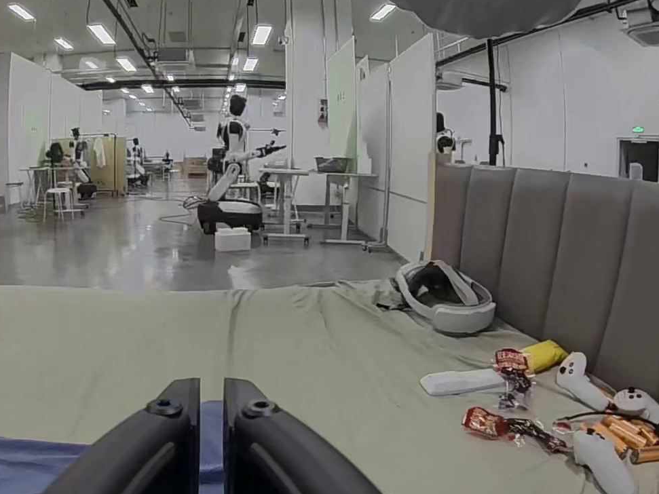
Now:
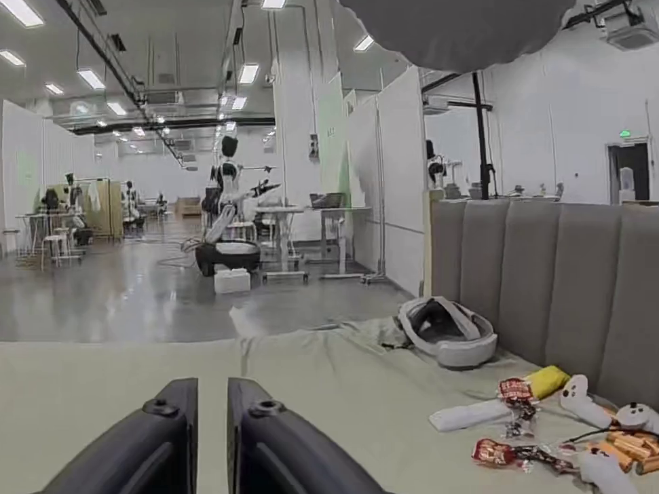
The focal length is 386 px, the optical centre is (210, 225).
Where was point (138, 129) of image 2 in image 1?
[147, 87]
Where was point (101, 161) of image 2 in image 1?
[108, 117]
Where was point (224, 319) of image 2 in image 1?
[222, 277]
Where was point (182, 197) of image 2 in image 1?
[188, 156]
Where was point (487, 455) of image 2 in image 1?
[478, 424]
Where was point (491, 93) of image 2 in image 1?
[506, 74]
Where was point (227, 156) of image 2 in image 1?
[235, 115]
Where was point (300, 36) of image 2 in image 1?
[315, 0]
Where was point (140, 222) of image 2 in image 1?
[144, 179]
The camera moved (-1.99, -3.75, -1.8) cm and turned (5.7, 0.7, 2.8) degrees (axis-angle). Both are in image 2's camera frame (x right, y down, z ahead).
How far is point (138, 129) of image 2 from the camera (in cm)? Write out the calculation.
In image 1: (147, 87)
Lens distortion: too large to triangulate
Estimated depth ≈ 751.2 cm
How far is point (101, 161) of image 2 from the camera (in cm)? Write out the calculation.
In image 1: (108, 117)
Lens distortion: small
Without the rotation = (108, 117) rotated by (-5.7, -0.7, -2.8) degrees = (101, 162)
Shift in y = 162 - 161 = 1 px, too small to triangulate
Estimated depth ≈ 761.0 cm
